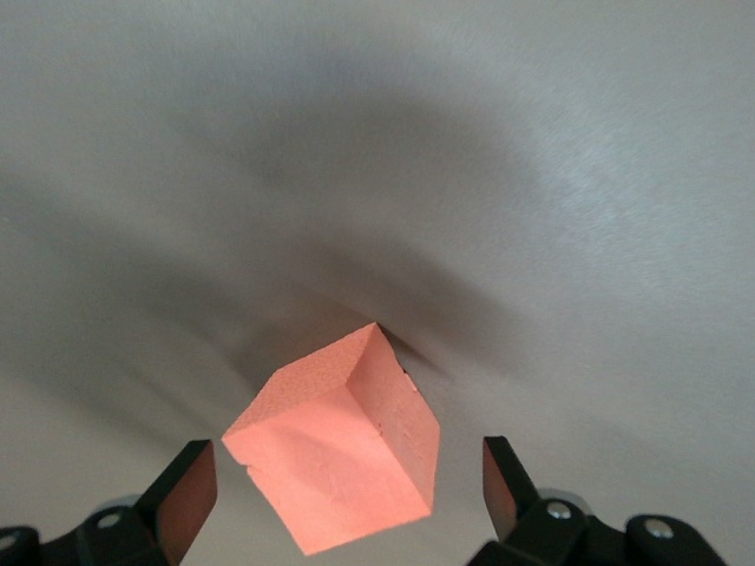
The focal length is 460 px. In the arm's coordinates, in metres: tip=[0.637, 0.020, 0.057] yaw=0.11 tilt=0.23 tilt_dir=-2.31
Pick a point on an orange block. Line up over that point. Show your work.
Orange block: pixel (336, 439)
Spot straight below the gripper: (350, 450)
Error right in the image ~ -0.004 m
Error up in the image ~ 0.006 m
Image right, in the arm's axes = (cos(yaw), sin(yaw)) = (cos(0.11), sin(0.11)) = (0.994, 0.110)
Image up, in the arm's axes = (-sin(yaw), cos(yaw)) = (-0.110, 0.994)
Move = error right * image right + error up * image up = -0.004 * (0.994, 0.110) + 0.006 * (-0.110, 0.994) = (-0.005, 0.006) m
New position = tip + move = (0.637, 0.020) + (-0.005, 0.006) = (0.632, 0.026) m
Distance to move = sqrt((-0.005)**2 + 0.006**2) = 0.008 m
Lined up to begin with (within 0.02 m)? 0.008 < 0.02, so yes
